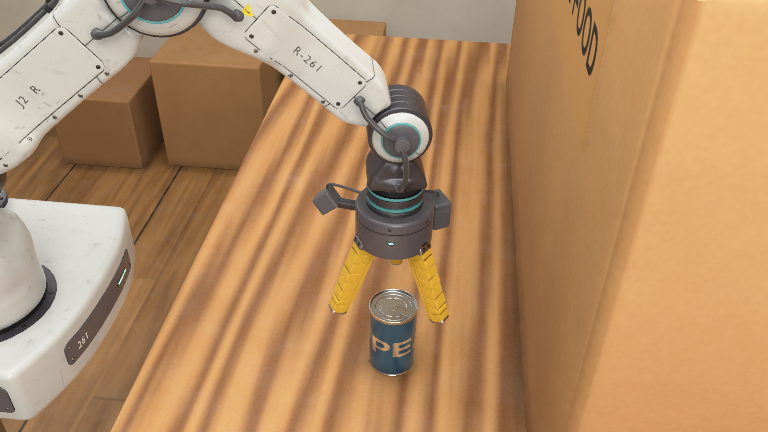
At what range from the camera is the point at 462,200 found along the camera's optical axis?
1266 millimetres

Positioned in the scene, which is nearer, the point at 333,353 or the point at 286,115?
the point at 333,353

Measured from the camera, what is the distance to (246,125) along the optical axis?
2.56 meters

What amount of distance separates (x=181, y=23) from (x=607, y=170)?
37.5cm

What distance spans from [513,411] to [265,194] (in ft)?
1.93

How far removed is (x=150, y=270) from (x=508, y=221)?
4.528 feet

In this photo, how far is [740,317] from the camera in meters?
0.53

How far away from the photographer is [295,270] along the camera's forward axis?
1.11 m

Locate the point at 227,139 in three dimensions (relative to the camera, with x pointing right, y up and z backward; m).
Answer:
(-0.560, 0.274, -2.602)

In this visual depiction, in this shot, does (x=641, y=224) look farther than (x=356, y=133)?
No

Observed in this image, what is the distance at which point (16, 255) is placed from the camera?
31.43 inches

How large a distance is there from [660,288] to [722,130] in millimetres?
130

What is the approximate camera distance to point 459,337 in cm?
100.5

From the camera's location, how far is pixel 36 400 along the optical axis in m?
0.80

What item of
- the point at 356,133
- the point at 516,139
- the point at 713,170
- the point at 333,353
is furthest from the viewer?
the point at 356,133

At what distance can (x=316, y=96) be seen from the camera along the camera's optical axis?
2.290 ft

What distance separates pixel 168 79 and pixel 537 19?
1696mm

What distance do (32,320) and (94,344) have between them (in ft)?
0.28

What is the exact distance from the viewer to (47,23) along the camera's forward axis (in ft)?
2.06

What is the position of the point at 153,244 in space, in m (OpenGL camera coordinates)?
(-0.739, -0.091, -2.333)

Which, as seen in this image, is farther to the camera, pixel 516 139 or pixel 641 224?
pixel 516 139

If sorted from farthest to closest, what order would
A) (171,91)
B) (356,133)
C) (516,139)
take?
(171,91), (356,133), (516,139)

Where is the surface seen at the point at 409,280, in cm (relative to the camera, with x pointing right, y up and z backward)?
(3.8, -9.7, -109.8)
